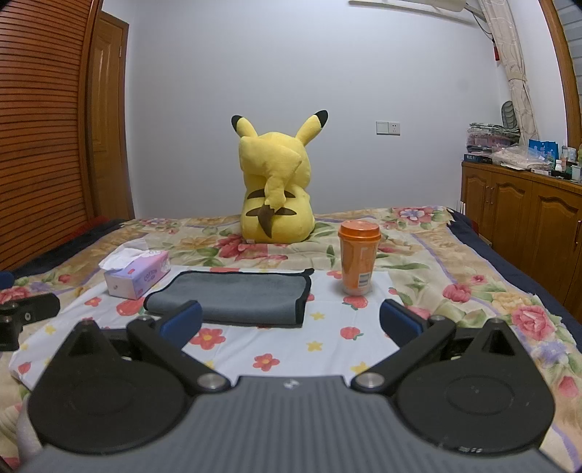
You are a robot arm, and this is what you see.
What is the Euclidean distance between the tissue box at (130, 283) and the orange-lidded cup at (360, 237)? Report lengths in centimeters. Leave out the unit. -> 45.8
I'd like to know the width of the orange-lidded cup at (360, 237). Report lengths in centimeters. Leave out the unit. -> 6.4
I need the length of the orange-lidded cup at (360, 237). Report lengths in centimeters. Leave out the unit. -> 14.3
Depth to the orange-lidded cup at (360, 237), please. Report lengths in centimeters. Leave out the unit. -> 46.0
